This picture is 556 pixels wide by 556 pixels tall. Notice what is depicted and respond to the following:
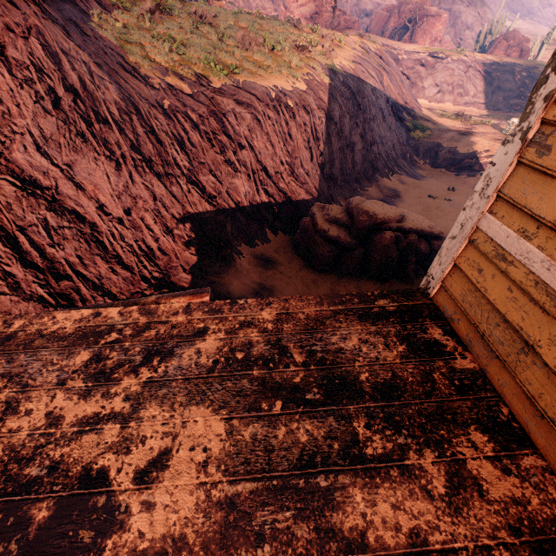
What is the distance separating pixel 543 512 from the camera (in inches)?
52.3

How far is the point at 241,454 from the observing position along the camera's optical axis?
154cm

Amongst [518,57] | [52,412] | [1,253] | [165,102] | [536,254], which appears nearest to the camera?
[536,254]

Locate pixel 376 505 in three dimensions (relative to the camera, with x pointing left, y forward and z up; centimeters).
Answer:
(-48, 136, -111)

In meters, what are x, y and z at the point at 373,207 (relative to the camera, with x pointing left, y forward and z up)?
(-3.14, 9.16, 2.33)

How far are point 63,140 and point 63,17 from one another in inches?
143

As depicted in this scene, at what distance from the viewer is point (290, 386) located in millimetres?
1841

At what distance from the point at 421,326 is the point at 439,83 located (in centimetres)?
4394

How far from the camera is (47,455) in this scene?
156cm

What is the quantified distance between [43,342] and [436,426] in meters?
2.82

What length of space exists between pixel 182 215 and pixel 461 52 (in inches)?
1823

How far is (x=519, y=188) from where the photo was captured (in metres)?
1.69

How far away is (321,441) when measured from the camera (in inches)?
62.3

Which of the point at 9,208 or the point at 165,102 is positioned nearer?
the point at 9,208

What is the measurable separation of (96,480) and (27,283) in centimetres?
660

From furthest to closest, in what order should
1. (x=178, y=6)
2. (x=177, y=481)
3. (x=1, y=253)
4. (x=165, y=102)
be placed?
(x=178, y=6) > (x=165, y=102) > (x=1, y=253) > (x=177, y=481)

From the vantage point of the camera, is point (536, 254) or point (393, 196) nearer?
point (536, 254)

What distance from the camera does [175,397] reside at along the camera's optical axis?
180 cm

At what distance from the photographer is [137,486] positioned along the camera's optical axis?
144 centimetres

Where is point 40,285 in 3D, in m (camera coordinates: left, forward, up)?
(5.34, 6.25, -0.17)

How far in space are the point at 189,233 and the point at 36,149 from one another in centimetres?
388

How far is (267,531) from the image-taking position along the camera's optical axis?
130 centimetres
